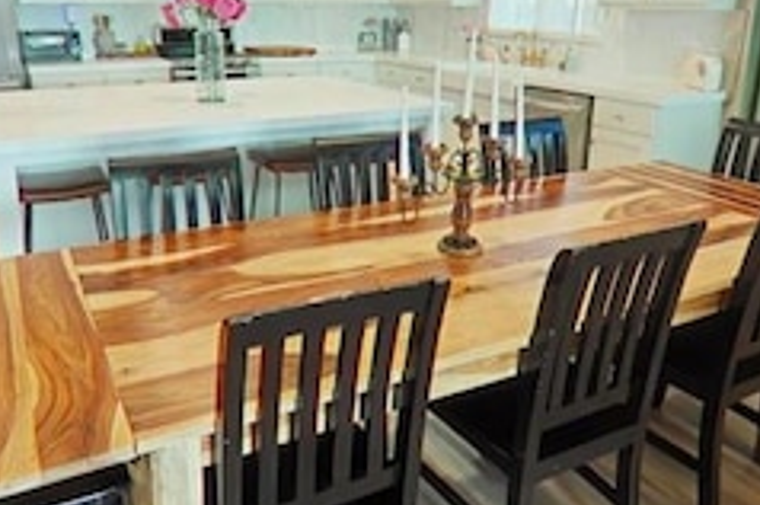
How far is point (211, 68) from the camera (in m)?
3.343
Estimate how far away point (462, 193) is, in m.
1.883
